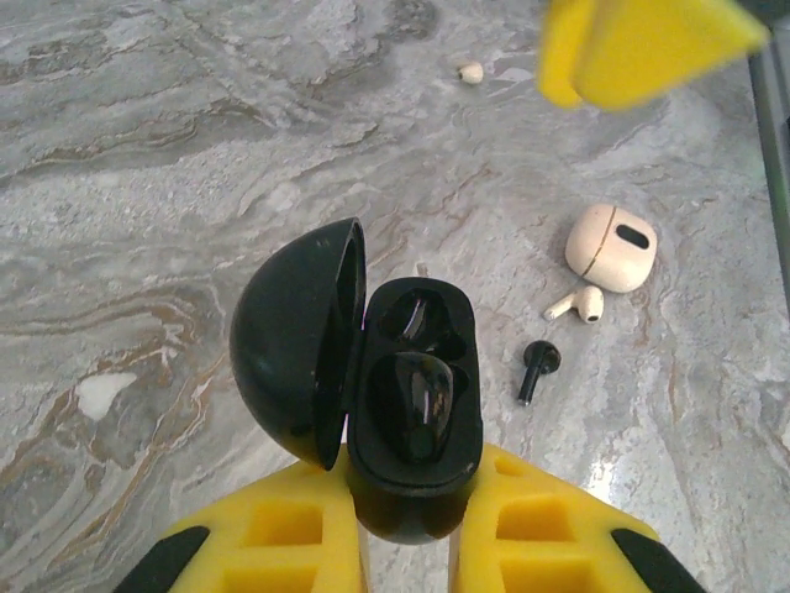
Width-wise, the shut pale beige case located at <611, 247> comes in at 4.6 centimeters.
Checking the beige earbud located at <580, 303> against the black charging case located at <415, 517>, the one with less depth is the black charging case.
